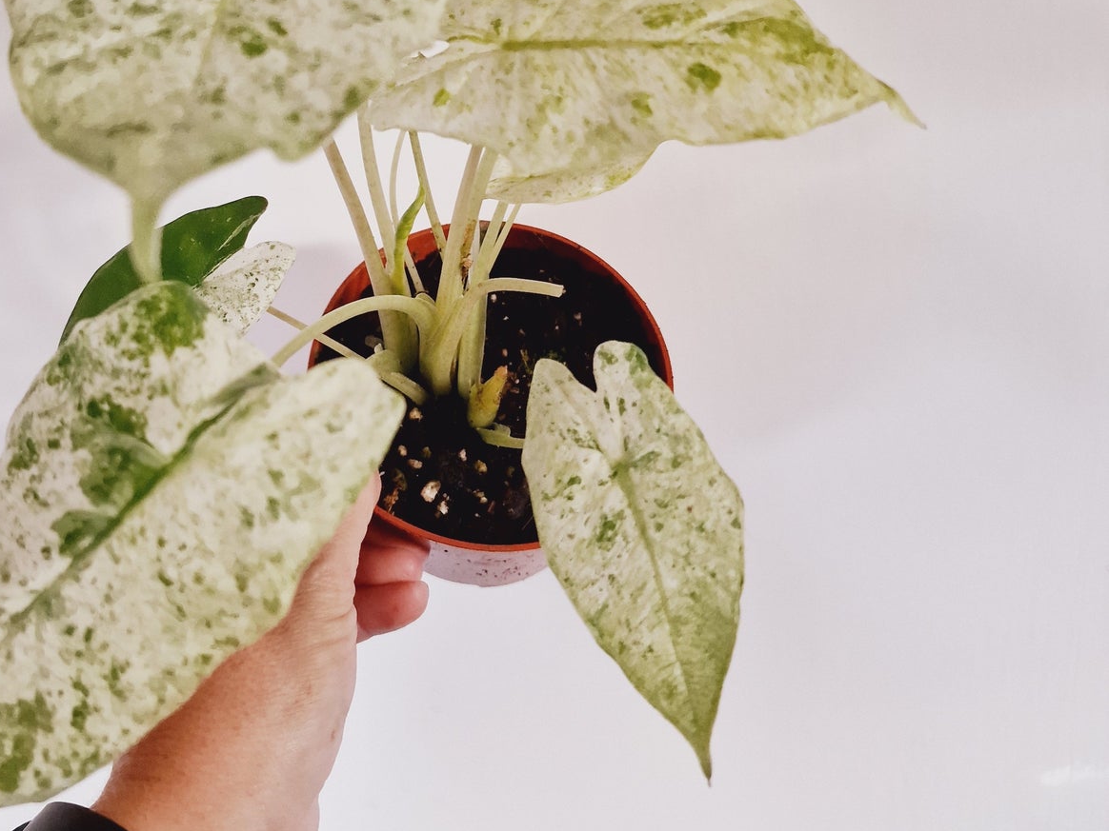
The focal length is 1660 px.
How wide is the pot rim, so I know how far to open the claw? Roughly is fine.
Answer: 106 mm
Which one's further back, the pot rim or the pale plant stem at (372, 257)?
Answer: the pot rim
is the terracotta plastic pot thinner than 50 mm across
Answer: no
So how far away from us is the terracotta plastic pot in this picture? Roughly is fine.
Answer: 518 mm
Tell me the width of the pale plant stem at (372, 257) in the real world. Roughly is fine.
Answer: 5 mm
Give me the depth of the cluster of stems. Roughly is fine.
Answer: 455 mm
